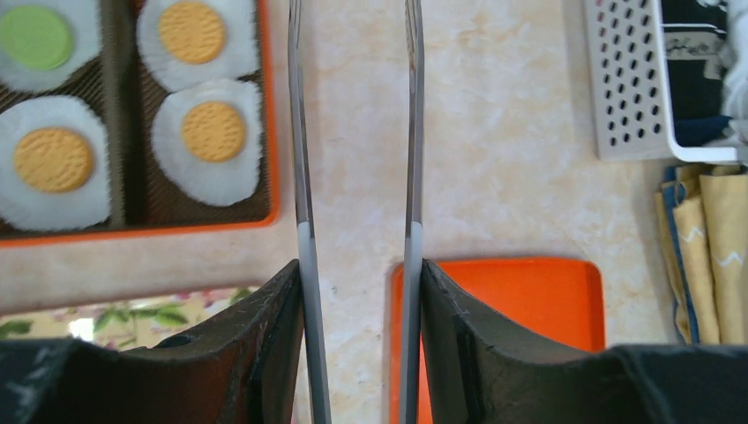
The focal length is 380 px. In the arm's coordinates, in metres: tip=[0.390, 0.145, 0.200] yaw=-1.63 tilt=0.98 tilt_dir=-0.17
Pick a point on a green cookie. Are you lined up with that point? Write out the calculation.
Green cookie: pixel (37, 41)
Going straight down, the gripper lands at: (333, 260)
Error right in the picture ≈ -0.224 m
Error up in the picture ≈ 0.162 m
Picture right, in the arm's axes = (cos(yaw), sin(yaw)) = (cos(-1.63), sin(-1.63)) = (-0.059, -0.998)
Picture up, in the arm's axes = (-sin(yaw), cos(yaw)) = (0.998, -0.059)
Move = error right · picture right + error up · picture up = -0.224 · (-0.059, -0.998) + 0.162 · (0.998, -0.059) = (0.175, 0.214) m
Target = tip + move = (0.390, 0.145) + (0.175, 0.214) = (0.565, 0.359) m
Distance to move = √(0.175² + 0.214²) = 0.276 m
Lined up (within 0.02 m)? 0.276 ≥ 0.02, so no
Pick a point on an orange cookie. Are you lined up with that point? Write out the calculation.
Orange cookie: pixel (53, 156)
Going straight down, the gripper lands at: (333, 260)
Error right in the picture ≈ -0.207 m
Error up in the picture ≈ 0.075 m
Picture right, in the arm's axes = (cos(yaw), sin(yaw)) = (cos(-1.63), sin(-1.63)) = (-0.059, -0.998)
Picture up, in the arm's axes = (-sin(yaw), cos(yaw)) = (0.998, -0.059)
Move = error right · picture right + error up · picture up = -0.207 · (-0.059, -0.998) + 0.075 · (0.998, -0.059) = (0.087, 0.202) m
Target = tip + move = (0.390, 0.145) + (0.087, 0.202) = (0.477, 0.347) m
Distance to move = √(0.087² + 0.202²) = 0.220 m
Lined up (within 0.02 m)? 0.220 ≥ 0.02, so no
